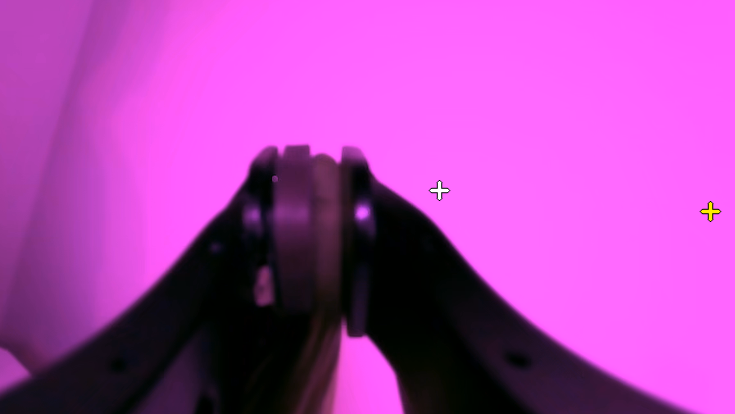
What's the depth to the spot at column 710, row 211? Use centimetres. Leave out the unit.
48.0
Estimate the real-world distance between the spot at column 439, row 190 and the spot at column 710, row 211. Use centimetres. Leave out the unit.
26.8
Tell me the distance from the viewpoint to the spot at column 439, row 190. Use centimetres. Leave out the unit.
57.6
